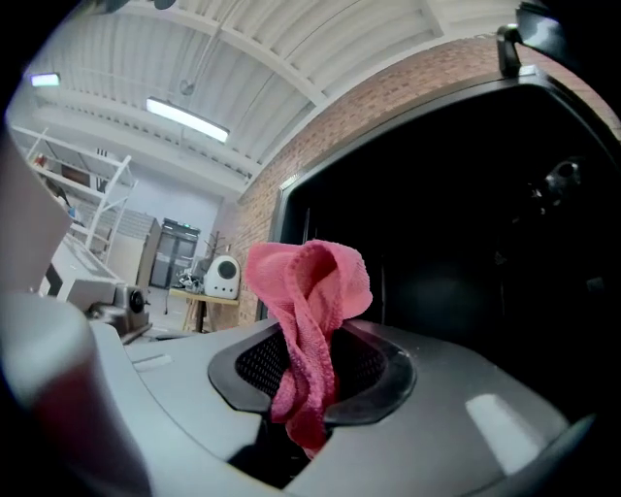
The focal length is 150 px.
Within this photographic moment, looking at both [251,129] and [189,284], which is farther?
[251,129]

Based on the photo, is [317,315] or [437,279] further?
[437,279]

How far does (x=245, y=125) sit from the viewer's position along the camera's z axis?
1.60 m

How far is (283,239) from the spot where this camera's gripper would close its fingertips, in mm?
107

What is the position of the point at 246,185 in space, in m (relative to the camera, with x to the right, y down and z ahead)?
(-1.171, -1.062, 2.380)

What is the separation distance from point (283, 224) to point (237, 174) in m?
2.92

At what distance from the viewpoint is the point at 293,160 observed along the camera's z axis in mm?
1184

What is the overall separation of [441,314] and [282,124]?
7.647 feet

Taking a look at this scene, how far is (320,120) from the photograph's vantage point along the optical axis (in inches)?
41.67

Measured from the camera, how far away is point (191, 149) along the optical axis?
1.85 m

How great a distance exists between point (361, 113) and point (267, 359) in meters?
1.14

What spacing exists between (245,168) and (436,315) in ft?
9.30

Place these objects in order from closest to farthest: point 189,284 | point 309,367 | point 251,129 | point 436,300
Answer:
point 309,367, point 436,300, point 189,284, point 251,129

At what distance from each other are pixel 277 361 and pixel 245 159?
2774mm

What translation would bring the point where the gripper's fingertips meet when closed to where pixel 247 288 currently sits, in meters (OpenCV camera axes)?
(-0.544, 0.314, 1.053)

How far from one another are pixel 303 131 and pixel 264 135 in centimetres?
89.2

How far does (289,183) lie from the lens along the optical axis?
0.21 meters

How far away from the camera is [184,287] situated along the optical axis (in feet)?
3.33

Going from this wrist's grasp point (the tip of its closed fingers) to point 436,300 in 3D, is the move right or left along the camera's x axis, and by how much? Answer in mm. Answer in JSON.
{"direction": "right", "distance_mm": 284}

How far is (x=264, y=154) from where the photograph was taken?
2.10m

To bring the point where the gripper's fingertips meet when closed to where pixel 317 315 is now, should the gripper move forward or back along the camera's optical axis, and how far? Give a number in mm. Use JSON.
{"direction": "back", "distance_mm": 24}

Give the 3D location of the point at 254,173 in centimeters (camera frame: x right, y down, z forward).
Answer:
(-97.3, -121.1, 222.2)

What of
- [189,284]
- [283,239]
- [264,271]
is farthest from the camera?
[189,284]

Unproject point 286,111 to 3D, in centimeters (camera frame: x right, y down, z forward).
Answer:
(-32.4, -167.0, 143.1)

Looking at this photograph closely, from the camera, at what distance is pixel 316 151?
935mm

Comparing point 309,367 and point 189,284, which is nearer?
point 309,367

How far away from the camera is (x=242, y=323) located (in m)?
1.10
